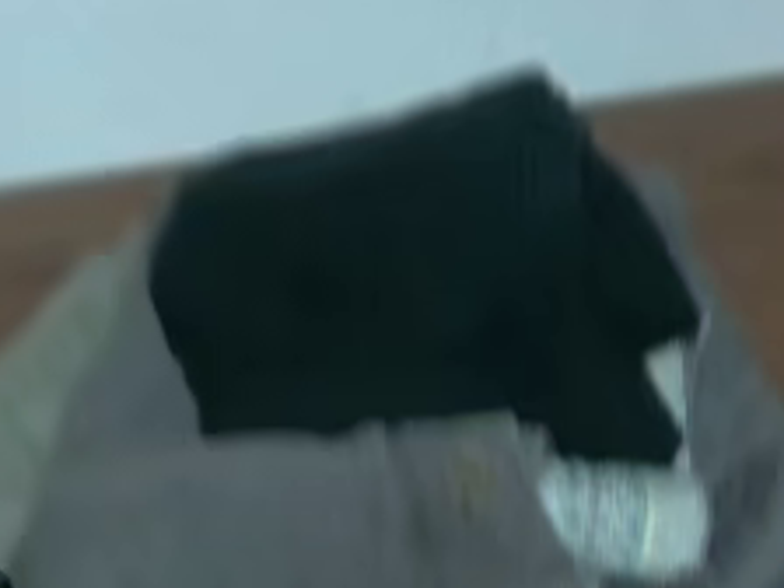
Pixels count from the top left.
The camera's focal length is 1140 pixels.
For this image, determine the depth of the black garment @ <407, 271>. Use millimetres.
399
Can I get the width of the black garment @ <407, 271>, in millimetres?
192
